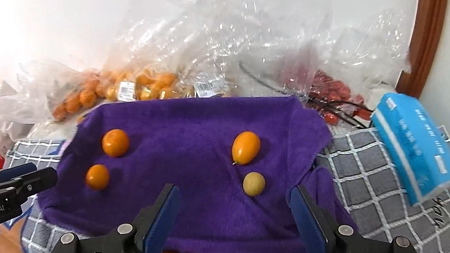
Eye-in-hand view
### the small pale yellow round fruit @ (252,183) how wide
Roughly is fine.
about 2 cm

